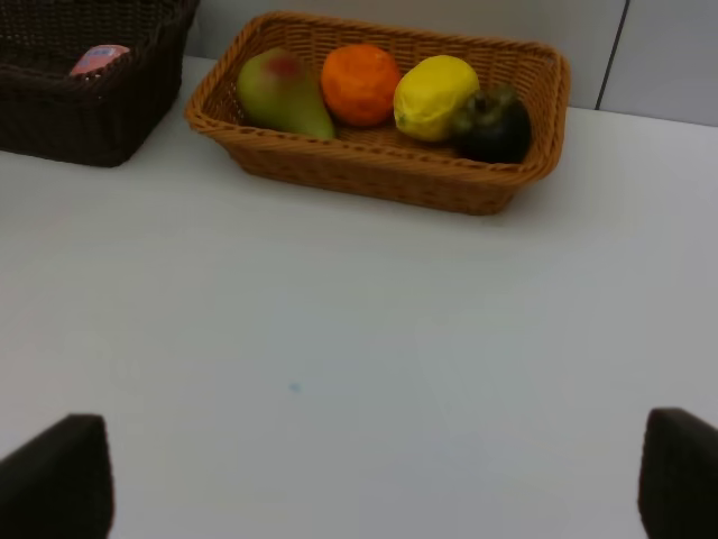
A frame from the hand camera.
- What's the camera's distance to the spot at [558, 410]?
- ~43.5 centimeters
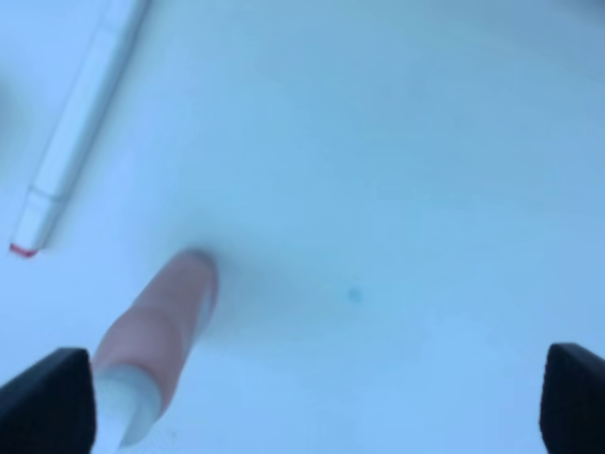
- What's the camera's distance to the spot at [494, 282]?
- ~30.3 centimeters
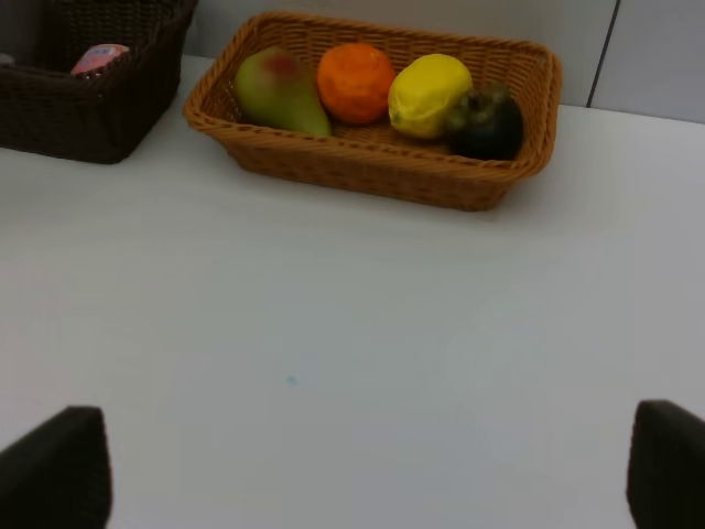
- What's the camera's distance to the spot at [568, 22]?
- ~61.0 centimeters
